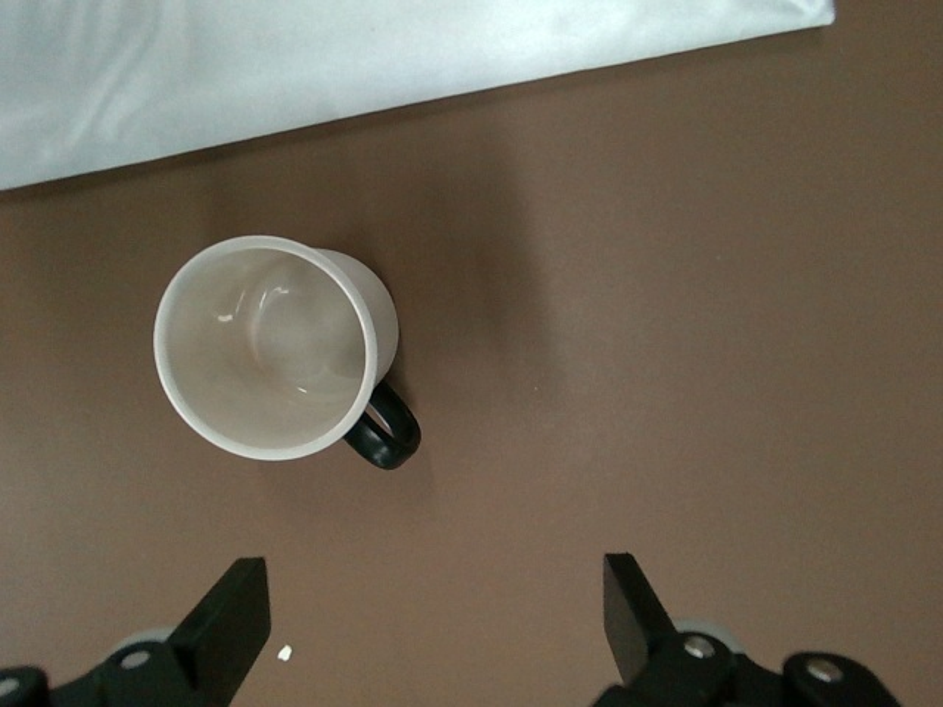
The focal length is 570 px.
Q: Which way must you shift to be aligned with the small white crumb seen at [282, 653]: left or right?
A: Relative to the end effector, the small white crumb seen at [282, 653] falls on the left.
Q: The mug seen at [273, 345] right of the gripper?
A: Nope.
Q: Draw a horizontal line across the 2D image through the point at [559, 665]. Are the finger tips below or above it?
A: In the 2D image, the finger tips are above the point at [559, 665].
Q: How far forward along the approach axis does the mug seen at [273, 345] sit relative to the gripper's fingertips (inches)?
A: Projected onto the approach axis, the distance from the fingertips to the mug seen at [273, 345] comes to 6.6 in.
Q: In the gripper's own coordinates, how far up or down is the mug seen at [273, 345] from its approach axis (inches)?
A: The TCP, moving up or down in the gripper frame to center on the mug seen at [273, 345], needs to go 1.8 in up.
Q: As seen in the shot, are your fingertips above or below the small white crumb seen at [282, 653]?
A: The fingertips appear above the small white crumb seen at [282, 653] in the shot.
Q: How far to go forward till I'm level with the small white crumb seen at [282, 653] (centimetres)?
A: In the gripper's forward direction, the gap from the tips to the small white crumb seen at [282, 653] measures 17.3 cm.
